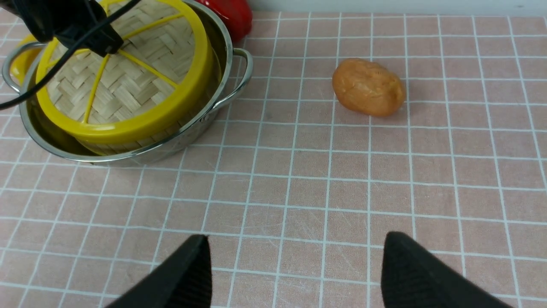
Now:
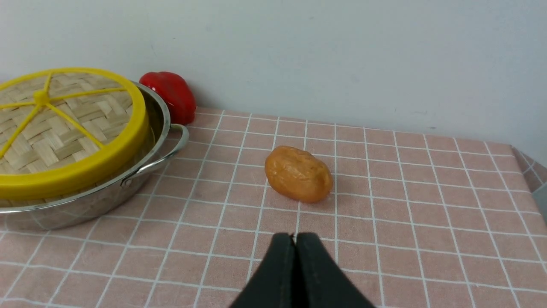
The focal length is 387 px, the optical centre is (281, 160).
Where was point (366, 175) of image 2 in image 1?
[440, 77]
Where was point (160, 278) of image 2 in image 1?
[250, 200]
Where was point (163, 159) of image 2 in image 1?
[234, 92]
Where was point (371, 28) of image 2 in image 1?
out of view
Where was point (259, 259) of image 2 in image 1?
[335, 178]
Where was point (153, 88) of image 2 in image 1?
[206, 2]
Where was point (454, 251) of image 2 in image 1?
[535, 157]
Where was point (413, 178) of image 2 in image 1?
[494, 75]
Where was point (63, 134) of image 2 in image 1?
[138, 78]
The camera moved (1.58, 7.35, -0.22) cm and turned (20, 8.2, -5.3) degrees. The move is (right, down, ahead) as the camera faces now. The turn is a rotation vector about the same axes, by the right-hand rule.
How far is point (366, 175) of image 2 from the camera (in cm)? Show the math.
In image 1: (440, 77)
Lens distortion: small
Corrected for the turn = (440, 77) rotated by (-20, -8.2, 5.3) degrees = (378, 226)
Disparity in y = 226 - 175 = 51 px
Pixels from centre = 226 - 160 = 66 px
Depth = (focal length * move down - pixels from centre * move ahead) / disparity = (387 * 7.35 - 66 * (-0.22)) / 51 = (2844.45 - (-14.52)) / 51 = 2858.97 / 51 = 56.1 cm
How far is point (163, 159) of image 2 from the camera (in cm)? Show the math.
In image 1: (234, 92)
Lens distortion: small
Corrected for the turn = (234, 92) rotated by (-20, -8.2, 5.3) degrees = (176, 222)
Disparity in y = 222 - 159 = 63 px
Pixels from centre = 222 - 160 = 62 px
Depth = (focal length * move down - pixels from centre * move ahead) / disparity = (387 * 7.35 - 62 * (-0.22)) / 63 = (2844.45 - (-13.64)) / 63 = 2858.09 / 63 = 45.4 cm
